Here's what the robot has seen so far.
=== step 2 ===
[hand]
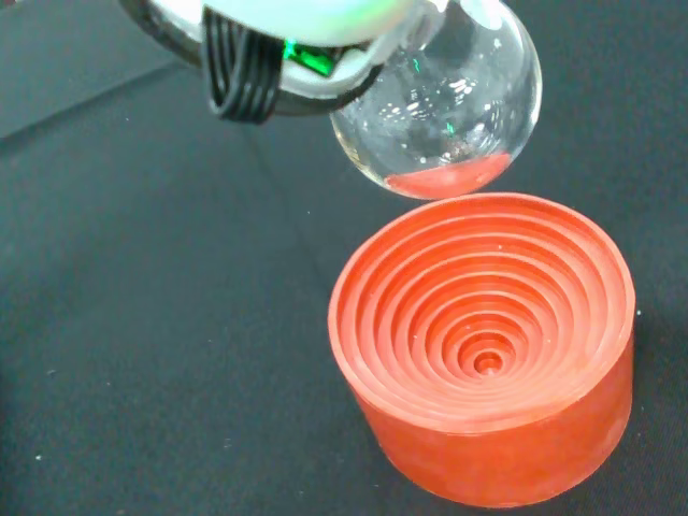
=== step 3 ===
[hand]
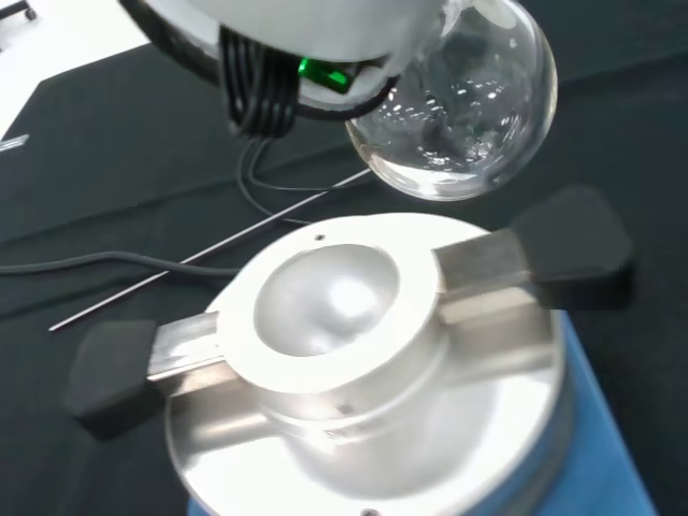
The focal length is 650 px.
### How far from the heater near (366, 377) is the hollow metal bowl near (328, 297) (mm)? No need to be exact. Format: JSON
{"result_mm": 47}

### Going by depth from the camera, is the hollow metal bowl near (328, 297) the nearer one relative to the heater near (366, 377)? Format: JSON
{"result": false}

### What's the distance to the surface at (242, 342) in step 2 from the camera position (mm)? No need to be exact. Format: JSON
{"result_mm": 294}

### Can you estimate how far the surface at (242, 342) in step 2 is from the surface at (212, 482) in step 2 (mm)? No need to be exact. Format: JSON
{"result_mm": 65}

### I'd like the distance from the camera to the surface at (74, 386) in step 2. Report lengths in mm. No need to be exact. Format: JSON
{"result_mm": 302}

